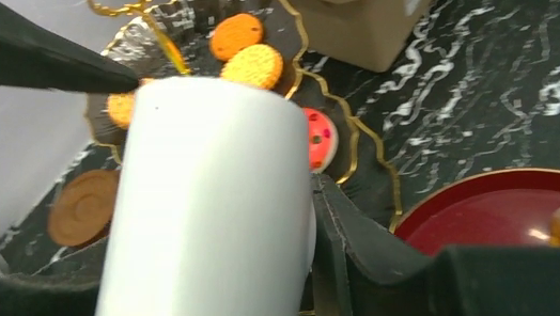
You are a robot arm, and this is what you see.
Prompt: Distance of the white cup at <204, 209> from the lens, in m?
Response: 0.076

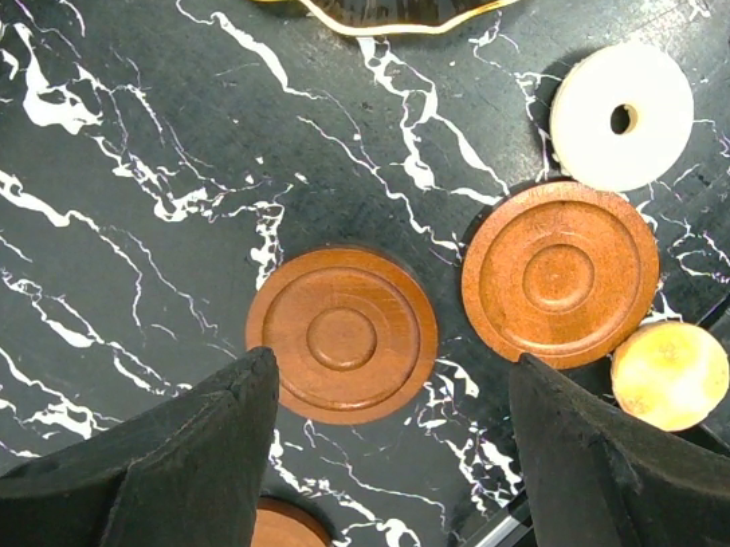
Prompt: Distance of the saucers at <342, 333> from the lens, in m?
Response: 0.336

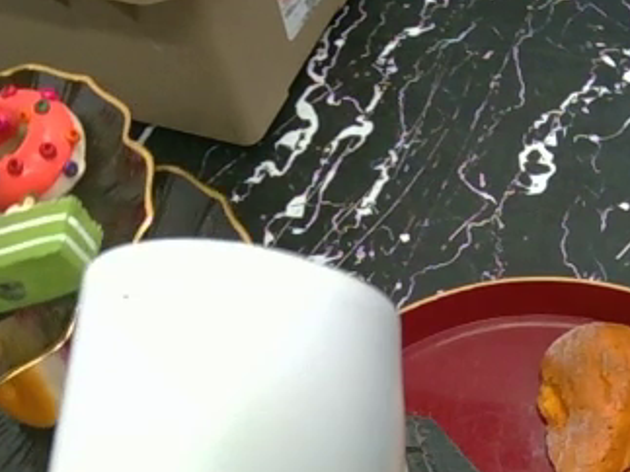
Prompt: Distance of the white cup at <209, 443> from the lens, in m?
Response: 0.079

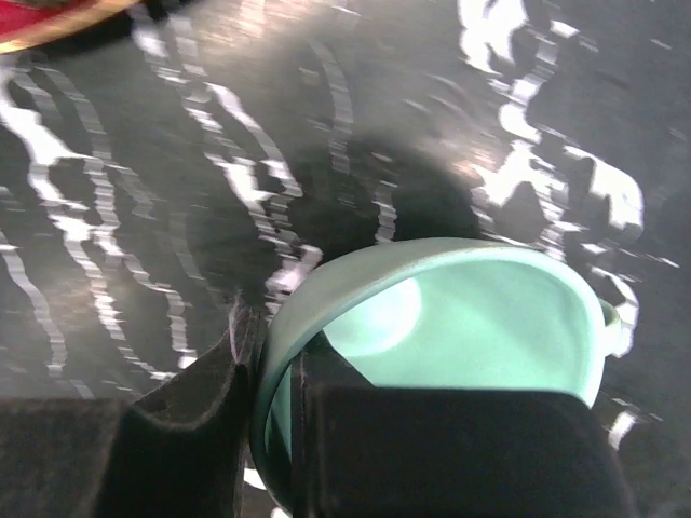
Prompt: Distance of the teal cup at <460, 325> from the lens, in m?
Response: 0.168

